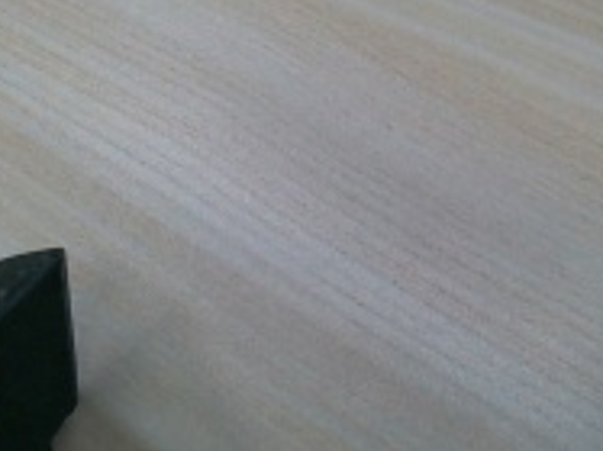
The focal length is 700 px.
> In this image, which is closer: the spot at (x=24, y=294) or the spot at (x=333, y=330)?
the spot at (x=24, y=294)
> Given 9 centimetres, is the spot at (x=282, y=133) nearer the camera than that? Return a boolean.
false
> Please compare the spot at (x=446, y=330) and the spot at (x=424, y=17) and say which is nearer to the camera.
the spot at (x=446, y=330)
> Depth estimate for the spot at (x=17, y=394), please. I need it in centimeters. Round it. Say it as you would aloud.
seven centimetres
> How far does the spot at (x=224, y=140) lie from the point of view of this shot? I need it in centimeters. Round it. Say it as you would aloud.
twelve centimetres
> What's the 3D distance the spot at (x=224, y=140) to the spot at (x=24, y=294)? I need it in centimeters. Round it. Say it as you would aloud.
six centimetres
